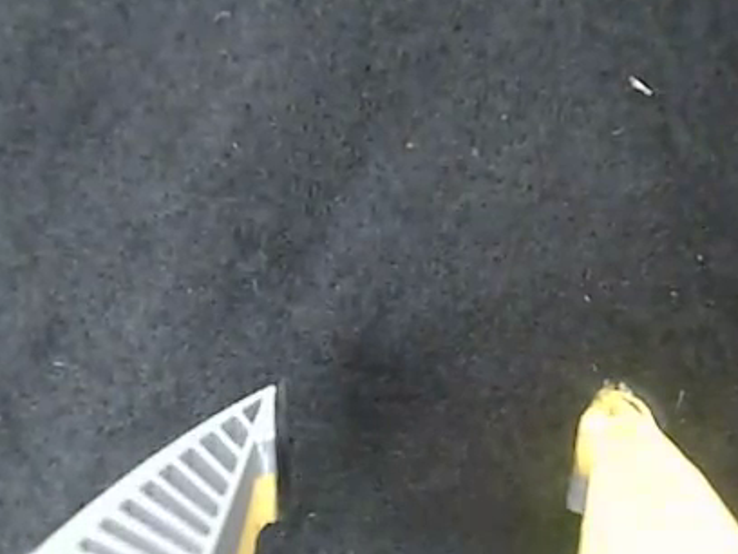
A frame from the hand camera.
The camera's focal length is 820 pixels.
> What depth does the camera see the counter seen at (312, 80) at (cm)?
Around 13.4 centimetres
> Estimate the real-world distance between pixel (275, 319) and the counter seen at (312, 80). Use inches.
Around 1.6 inches
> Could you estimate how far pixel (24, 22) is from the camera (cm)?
Around 13.1 centimetres
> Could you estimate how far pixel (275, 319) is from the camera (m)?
Around 0.137 metres
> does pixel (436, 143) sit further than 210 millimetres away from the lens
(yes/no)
No
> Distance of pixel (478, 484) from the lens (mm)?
Around 141 millimetres
